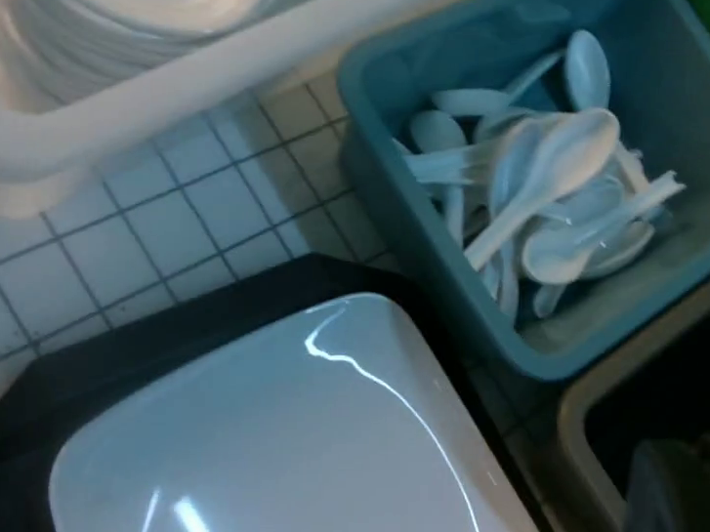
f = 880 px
How much distance separates the camera from the black tray at x=12, y=455? Answer: ~438 mm
How much distance separates the camera from the large white plate at x=275, y=464? Answer: ~489 mm
How much distance separates the camera from point x=590, y=238? Answer: ~577 mm
How much distance separates the camera from point x=616, y=311? Answer: ~519 mm
How much distance separates the camera from point x=222, y=482? Answer: ~474 mm
How much distance separates the camera from point x=260, y=166? Answer: ~561 mm
distance the large white plate at x=275, y=464 and the black tray at x=12, y=455 Answer: ~135 mm
